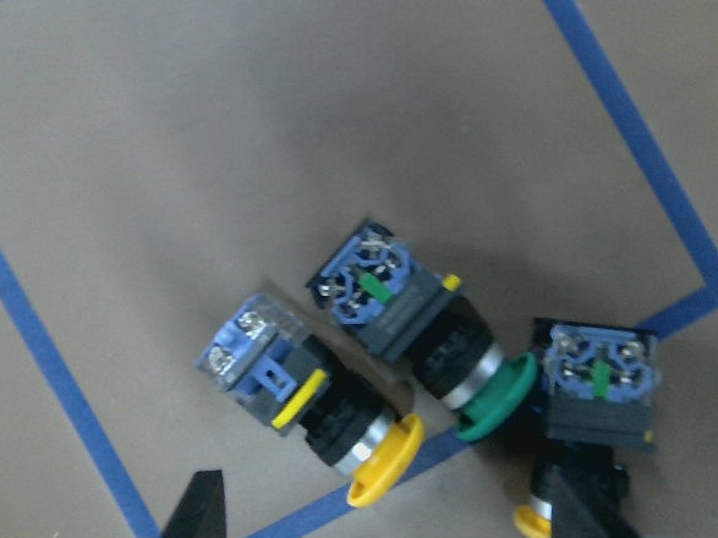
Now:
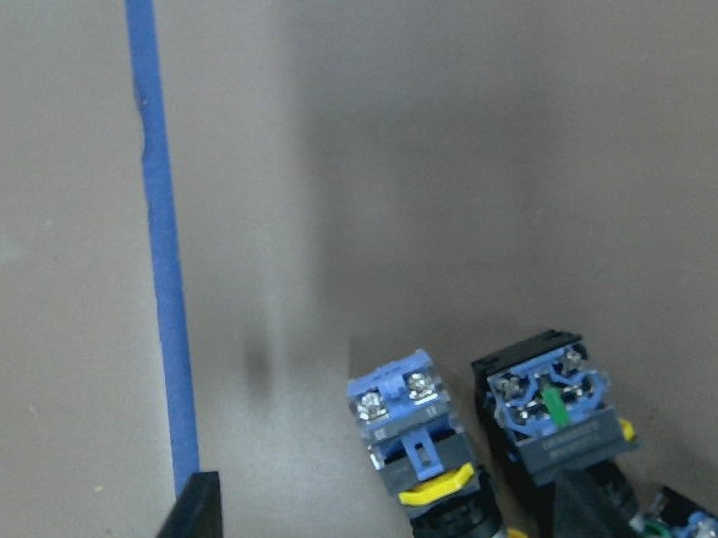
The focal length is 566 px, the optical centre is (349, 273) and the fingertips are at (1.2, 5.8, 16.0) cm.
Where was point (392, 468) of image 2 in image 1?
[255, 402]
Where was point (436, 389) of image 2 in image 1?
[264, 319]
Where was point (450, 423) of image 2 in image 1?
[289, 343]
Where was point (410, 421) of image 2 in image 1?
[250, 355]
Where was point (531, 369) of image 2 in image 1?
[339, 266]
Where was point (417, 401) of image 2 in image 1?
[253, 336]
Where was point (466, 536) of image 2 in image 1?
[347, 432]
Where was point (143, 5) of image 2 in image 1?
out of view
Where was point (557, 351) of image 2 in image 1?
[353, 240]
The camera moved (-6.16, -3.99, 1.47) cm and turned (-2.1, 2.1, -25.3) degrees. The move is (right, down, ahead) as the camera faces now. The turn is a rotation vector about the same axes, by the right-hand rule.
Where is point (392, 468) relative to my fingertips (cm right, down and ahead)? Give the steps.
Same point in image 1: (255, 402)
Lens distortion: small
With the camera's turn undone = (255, 402) rotated by (2.1, -2.1, 25.3) degrees = (193, 325)
Shift in x = 193 - 392 = -199 px
Pixels from centre = 193 - 349 = -156 px
Depth = (focal length · move right - pixels from centre · move ahead) / shift = (566 · (-6.16) - (-156) · 1.47) / (-199) = (-3486.56 - (-229.32)) / (-199) = -3257.24 / (-199) = 16.4 cm
Right of the camera = (x - centre x) · depth / focal length = (392 - 349) · 16.4 / 566 = 1.2 cm
Down from the camera = (y - centre y) · depth / focal length = (468 - 273) · 16.4 / 566 = 5.7 cm
From the fingertips = (right, down, depth) - fingertips = (1.2, 5.7, 16.4) - (1.2, 5.8, 16.0) = (0.0, -0.1, 0.4) cm
Between the fingers? yes
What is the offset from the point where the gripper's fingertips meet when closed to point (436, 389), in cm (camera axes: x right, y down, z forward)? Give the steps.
Same point in image 1: (264, 319)
Lens distortion: small
With the camera's turn undone = (264, 319) rotated by (2.1, -2.1, 25.3) degrees = (236, 254)
Shift in x = 236 - 436 = -200 px
Pixels from centre = 236 - 349 = -113 px
Depth = (focal length · move right - pixels from centre · move ahead) / shift = (566 · (-6.16) - (-113) · 1.47) / (-200) = (-3486.56 - (-166.11)) / (-200) = -3320.45 / (-200) = 16.6 cm
Right of the camera = (x - centre x) · depth / focal length = (436 - 349) · 16.6 / 566 = 2.6 cm
Down from the camera = (y - centre y) · depth / focal length = (389 - 273) · 16.6 / 566 = 3.4 cm
From the fingertips = (right, down, depth) - fingertips = (2.6, 3.4, 16.6) - (1.2, 5.8, 16.0) = (1.4, -2.4, 0.6) cm
Between the fingers? no
